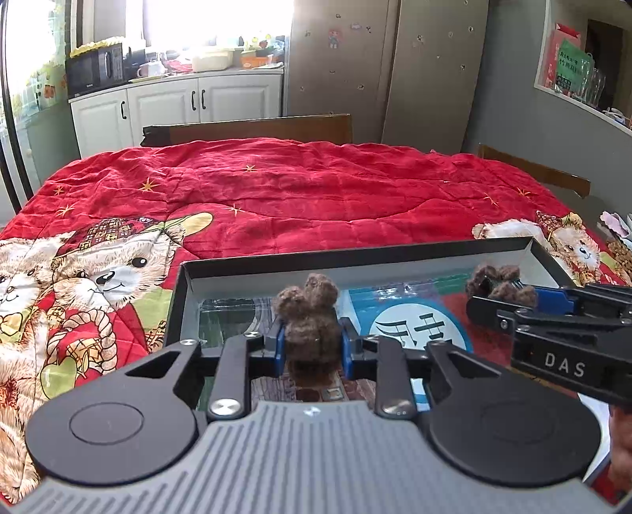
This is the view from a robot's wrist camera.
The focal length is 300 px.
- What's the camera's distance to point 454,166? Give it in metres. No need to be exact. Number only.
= 0.44
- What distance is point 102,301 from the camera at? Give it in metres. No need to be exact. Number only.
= 0.19
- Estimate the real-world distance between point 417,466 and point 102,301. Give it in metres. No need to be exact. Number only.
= 0.24
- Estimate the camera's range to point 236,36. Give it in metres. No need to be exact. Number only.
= 1.45
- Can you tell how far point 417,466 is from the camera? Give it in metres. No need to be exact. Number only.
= 0.04
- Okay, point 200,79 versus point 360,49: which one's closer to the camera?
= point 360,49
